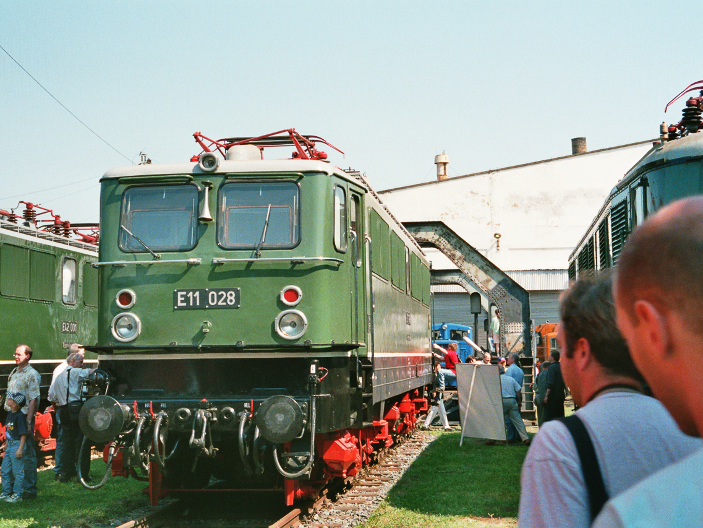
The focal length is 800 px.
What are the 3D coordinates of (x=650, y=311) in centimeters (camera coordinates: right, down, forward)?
(51, 8, 134)

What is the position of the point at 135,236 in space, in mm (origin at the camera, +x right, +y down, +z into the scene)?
(-2345, -296, 8696)

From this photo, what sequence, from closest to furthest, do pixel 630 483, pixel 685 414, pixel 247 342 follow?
pixel 685 414
pixel 630 483
pixel 247 342

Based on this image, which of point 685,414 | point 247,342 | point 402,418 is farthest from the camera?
point 402,418

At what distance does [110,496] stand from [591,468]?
9663 mm

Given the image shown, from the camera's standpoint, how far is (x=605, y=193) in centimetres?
3974

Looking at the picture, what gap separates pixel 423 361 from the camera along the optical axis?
16.3 m

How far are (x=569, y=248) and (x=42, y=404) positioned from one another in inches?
1235

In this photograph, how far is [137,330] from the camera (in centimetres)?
844

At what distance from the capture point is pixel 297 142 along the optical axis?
387 inches

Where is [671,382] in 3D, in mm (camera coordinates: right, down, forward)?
(537, 200, 1333)

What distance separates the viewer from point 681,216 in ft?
4.45

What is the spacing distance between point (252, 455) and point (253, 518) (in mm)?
1276

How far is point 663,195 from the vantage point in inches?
362

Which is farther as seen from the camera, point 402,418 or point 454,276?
point 454,276

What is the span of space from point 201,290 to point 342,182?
1.97 m

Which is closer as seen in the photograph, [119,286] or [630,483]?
[630,483]

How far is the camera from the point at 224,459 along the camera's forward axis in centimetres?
895

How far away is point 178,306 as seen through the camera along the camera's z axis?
8.42 m

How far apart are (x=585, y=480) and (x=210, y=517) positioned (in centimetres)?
780

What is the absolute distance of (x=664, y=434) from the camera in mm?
2019

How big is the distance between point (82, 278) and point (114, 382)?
7.69 meters

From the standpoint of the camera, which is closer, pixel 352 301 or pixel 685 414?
pixel 685 414
